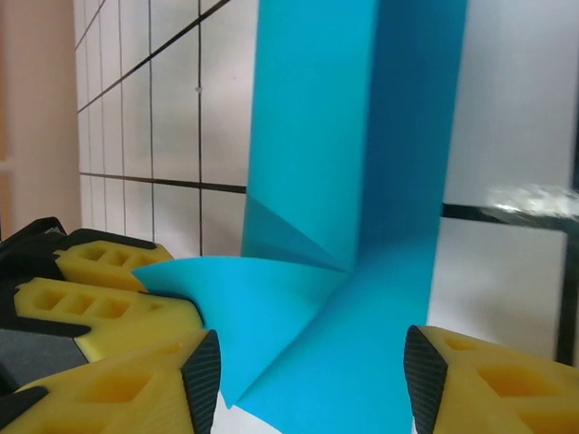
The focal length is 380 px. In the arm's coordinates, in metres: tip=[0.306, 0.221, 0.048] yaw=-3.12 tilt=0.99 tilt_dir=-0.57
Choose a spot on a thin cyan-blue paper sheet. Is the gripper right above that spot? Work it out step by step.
Thin cyan-blue paper sheet: at (320, 364)
Going straight down, the gripper lands at: (407, 320)
Error right in the picture ≈ -0.042 m
Error up in the picture ≈ -0.026 m
Picture right, in the arm's axes = (cos(yaw), sin(yaw)) = (cos(-3.12), sin(-3.12)) = (-1.000, -0.022)
Picture up, in the arm's axes = (-sin(yaw), cos(yaw)) = (0.022, -1.000)
Move = error right × picture right + error up × picture up = -0.042 × (-1.000, -0.022) + (-0.026) × (0.022, -1.000) = (0.041, 0.027) m
Target = tip + move = (0.306, 0.221) + (0.041, 0.027) = (0.347, 0.248) m
Distance to move = √(0.041² + 0.027²) = 0.049 m
Lined up (within 0.02 m)? 0.049 ≥ 0.02, so no
